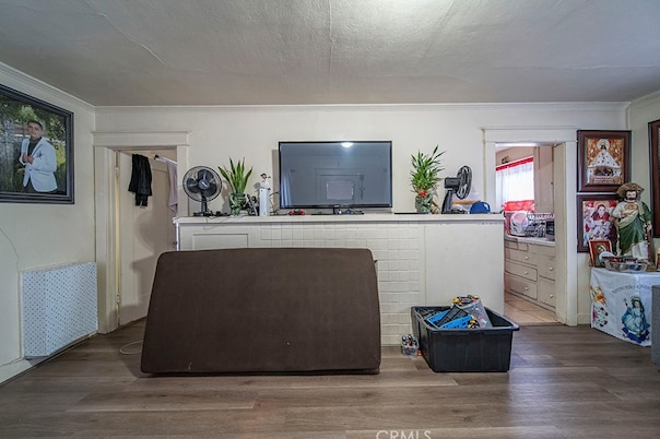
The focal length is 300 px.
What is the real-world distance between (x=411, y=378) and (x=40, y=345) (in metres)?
2.89

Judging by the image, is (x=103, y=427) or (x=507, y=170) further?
(x=507, y=170)

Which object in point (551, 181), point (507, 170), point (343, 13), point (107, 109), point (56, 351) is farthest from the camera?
point (507, 170)

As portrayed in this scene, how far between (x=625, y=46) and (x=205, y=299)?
3491 millimetres

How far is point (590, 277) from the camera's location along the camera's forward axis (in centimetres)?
306

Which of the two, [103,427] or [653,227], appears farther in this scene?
[653,227]

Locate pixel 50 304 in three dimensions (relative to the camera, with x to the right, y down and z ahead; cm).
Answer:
(-227, 69, 244)

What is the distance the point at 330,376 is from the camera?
2198 millimetres

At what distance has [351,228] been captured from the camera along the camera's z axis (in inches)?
110

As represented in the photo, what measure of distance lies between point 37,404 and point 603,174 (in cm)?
520

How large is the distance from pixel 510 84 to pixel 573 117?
3.60ft

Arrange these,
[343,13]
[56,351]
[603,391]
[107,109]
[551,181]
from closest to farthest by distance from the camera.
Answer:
[343,13] → [603,391] → [56,351] → [107,109] → [551,181]

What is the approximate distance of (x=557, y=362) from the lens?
92.7 inches

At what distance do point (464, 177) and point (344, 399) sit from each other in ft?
7.38

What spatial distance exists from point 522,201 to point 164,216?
17.5 ft

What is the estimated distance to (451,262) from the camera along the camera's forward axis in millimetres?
2794

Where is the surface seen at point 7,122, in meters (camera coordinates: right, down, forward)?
(-2.46, -0.74, 2.26)

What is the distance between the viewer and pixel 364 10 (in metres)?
1.63

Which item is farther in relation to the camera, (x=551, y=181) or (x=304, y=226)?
(x=551, y=181)

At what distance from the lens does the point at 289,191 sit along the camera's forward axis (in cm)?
299

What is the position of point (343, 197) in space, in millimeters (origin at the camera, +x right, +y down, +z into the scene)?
(139, -227, 2966)

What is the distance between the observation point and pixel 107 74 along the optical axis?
7.82ft

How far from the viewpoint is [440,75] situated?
245 centimetres
